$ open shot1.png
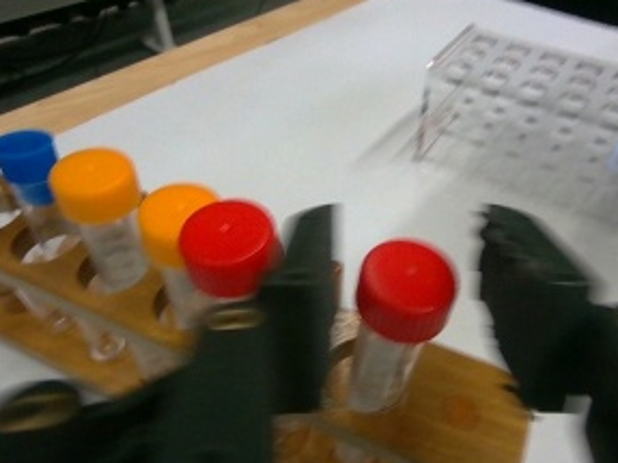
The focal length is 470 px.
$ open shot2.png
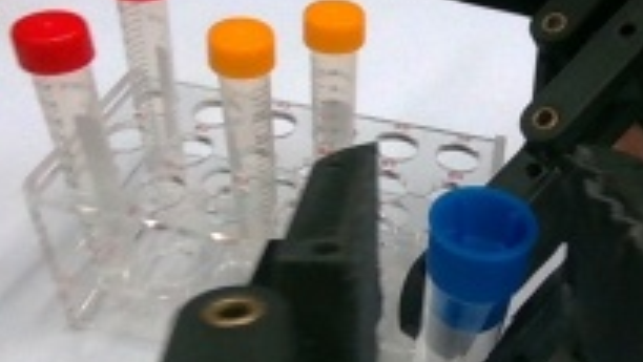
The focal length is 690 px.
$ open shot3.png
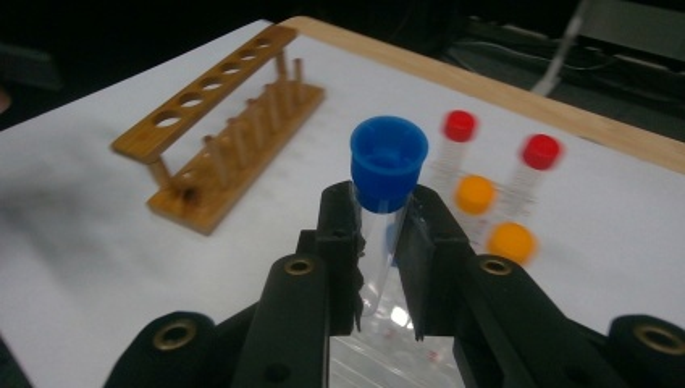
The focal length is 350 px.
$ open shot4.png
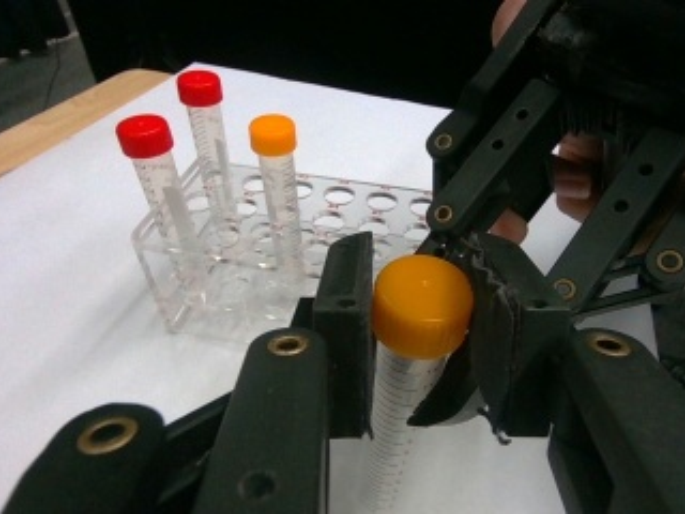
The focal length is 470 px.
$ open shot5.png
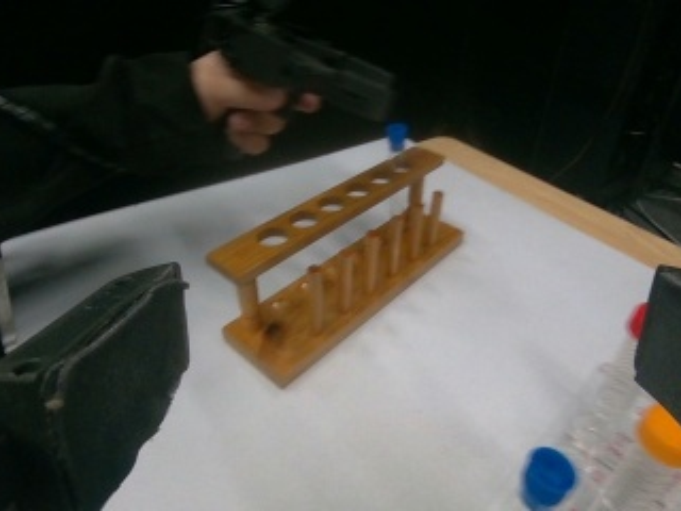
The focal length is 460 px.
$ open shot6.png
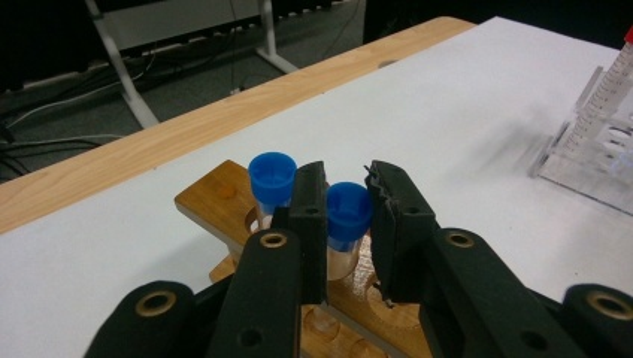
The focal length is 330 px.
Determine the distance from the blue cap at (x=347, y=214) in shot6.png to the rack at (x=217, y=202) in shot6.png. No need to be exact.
3 in
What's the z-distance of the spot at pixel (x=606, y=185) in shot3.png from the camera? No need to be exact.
14 in
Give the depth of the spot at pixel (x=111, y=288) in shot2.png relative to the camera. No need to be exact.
11 in
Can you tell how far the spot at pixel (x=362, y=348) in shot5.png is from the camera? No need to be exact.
14 in
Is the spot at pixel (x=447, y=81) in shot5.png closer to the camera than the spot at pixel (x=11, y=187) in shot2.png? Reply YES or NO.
NO
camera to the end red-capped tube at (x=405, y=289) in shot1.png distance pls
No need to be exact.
3 in
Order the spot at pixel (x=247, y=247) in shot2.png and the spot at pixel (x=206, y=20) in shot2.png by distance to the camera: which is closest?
The spot at pixel (x=247, y=247) in shot2.png
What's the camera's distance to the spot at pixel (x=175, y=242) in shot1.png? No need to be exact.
5 in
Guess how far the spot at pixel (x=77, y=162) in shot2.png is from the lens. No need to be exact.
9 in
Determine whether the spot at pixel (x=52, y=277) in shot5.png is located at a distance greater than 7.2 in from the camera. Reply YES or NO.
YES
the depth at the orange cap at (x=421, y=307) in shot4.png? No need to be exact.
3 in
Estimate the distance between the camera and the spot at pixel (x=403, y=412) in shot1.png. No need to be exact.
5 in
